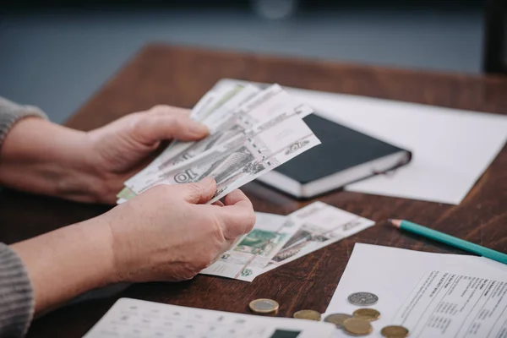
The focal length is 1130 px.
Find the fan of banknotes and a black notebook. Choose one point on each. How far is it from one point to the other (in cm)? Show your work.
Fan of banknotes: at (232, 141), depth ≈ 91.7 cm
Black notebook: at (334, 160), depth ≈ 97.2 cm
Difference in the image plane ≈ 8.7 cm
Depth difference = 97.2 - 91.7 = 5.5 cm
Distance = sqrt(difference in the image plane^2 + depth difference^2) = sqrt(8.7^2 + 5.5^2) = 10.3 cm
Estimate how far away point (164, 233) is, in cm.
80.9
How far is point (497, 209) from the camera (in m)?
0.91
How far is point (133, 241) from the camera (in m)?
0.81
